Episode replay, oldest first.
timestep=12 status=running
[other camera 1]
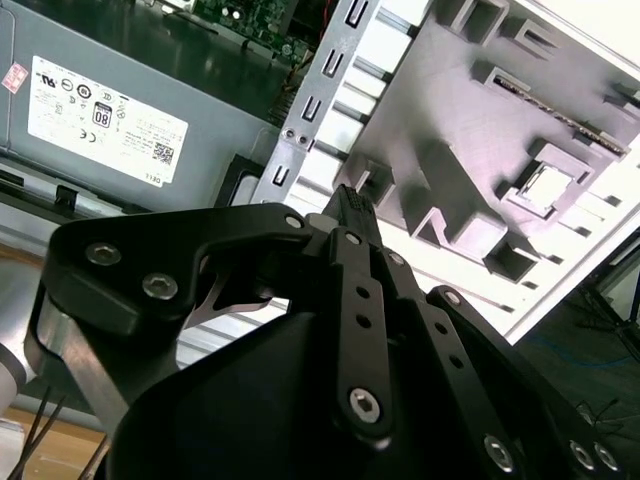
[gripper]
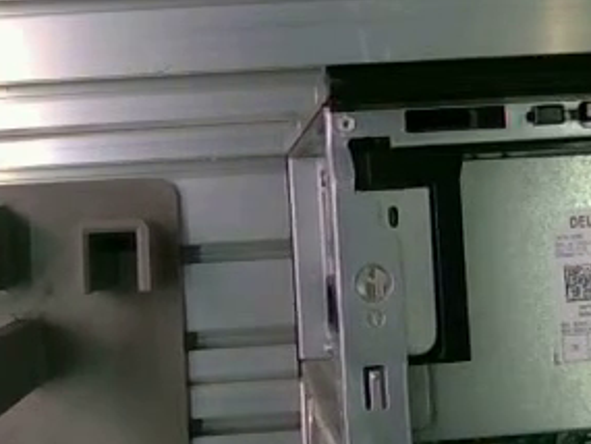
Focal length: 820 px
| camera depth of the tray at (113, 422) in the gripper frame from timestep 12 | 371 mm |
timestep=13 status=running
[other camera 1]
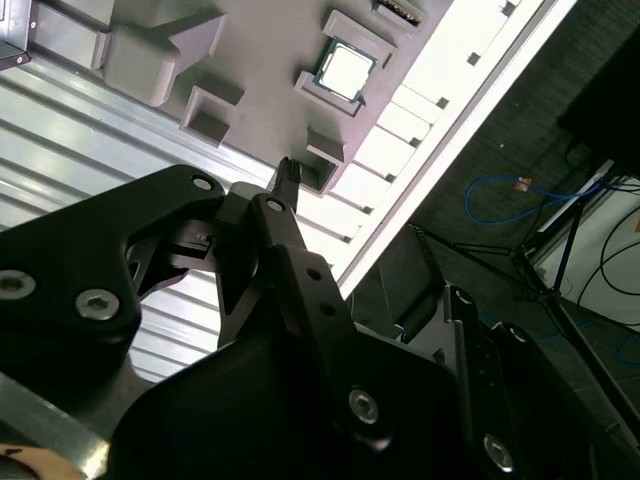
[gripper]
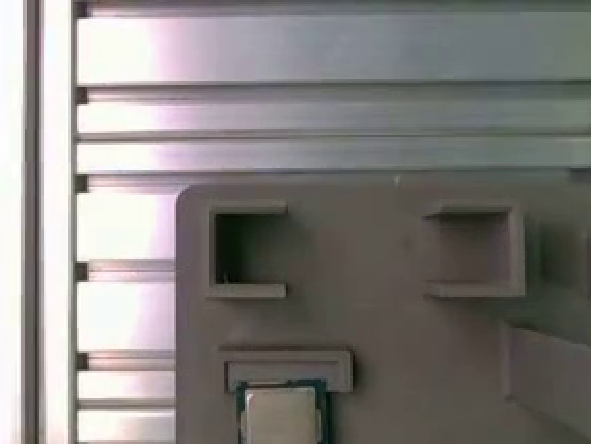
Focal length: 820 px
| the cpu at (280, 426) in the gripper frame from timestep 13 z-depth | 345 mm |
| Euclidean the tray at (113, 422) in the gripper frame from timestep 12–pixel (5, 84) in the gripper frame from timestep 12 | 164 mm |
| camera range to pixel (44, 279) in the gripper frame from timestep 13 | 366 mm |
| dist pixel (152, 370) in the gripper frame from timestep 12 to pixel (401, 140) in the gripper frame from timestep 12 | 203 mm |
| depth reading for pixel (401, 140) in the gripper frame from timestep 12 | 217 mm |
